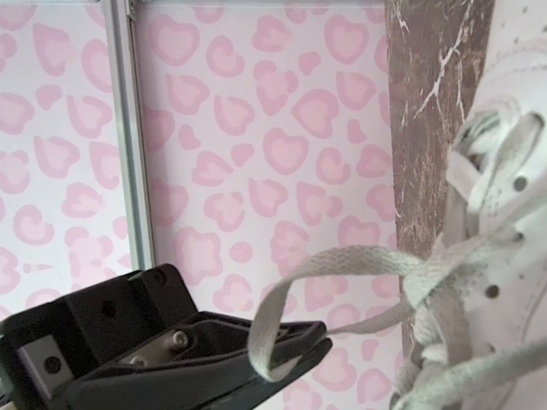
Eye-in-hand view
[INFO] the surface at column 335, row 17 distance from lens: 74.2 cm
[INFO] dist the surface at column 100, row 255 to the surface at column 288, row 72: 40.1 cm
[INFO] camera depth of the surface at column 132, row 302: 20.4 cm
